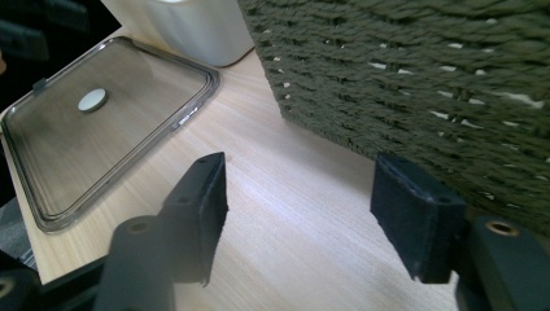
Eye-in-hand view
From the camera, the point at column 287, row 289 is more distant than the point at column 179, row 197 by 0.070 meters.
The camera sees the point at column 201, row 42 at a depth of 0.267 meters.
The picture puts the point at column 527, row 202 at a depth of 0.116 meters.
Between the point at column 145, row 17 and the point at column 288, row 104, the one more in the foreground is the point at column 288, row 104.
The point at column 117, row 145 appears at a camera distance of 0.267 meters.
